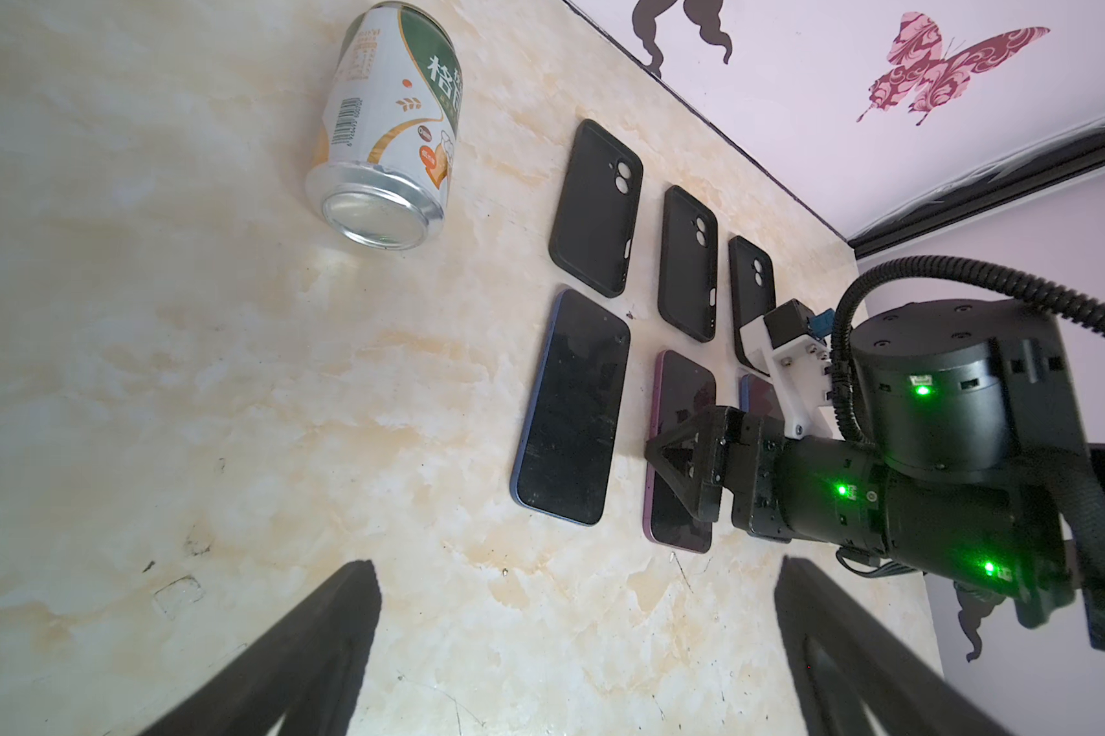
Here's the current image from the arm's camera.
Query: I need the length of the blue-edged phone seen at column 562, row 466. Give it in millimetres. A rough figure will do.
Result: Approximately 144 mm.
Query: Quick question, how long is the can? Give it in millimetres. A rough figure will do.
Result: Best guess, 121 mm.
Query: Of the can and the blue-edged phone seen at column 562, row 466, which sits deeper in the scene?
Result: Looks like the blue-edged phone.
